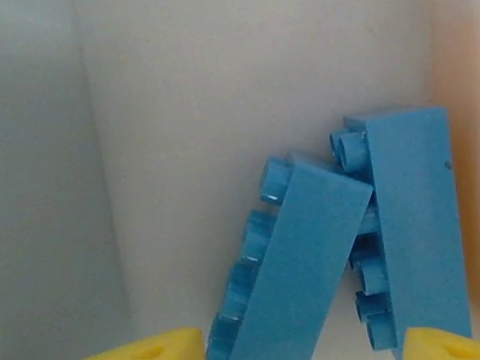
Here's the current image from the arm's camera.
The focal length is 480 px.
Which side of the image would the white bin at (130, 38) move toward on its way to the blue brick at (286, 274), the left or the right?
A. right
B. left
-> A
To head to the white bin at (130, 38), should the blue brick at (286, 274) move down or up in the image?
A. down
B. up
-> B
